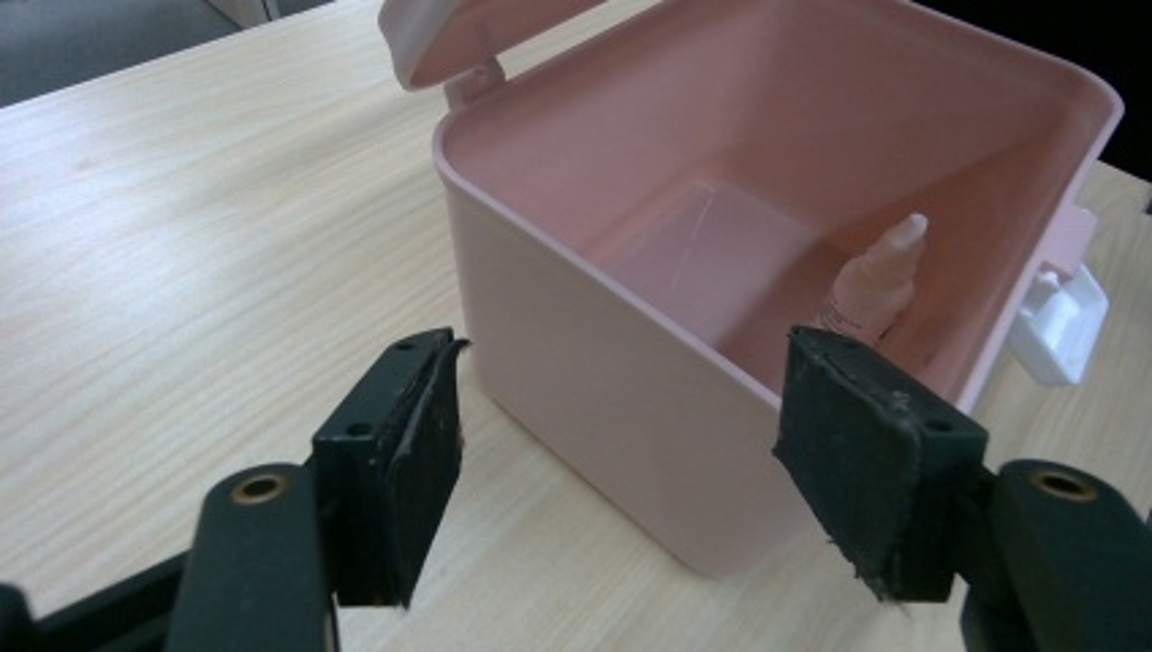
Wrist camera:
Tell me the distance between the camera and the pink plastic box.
32.1 centimetres
